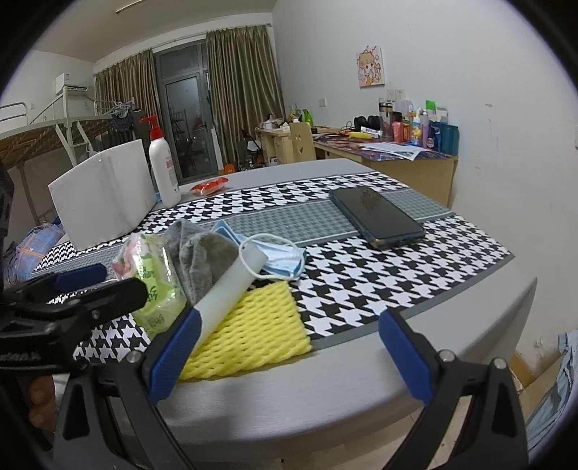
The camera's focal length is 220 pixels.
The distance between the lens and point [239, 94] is 304.0 cm.
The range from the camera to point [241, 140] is 334.3 cm.
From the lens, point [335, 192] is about 34.0 cm away.
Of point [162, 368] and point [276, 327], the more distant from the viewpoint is point [276, 327].
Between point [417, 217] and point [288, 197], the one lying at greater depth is point [288, 197].
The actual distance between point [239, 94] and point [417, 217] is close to 386.8 cm.
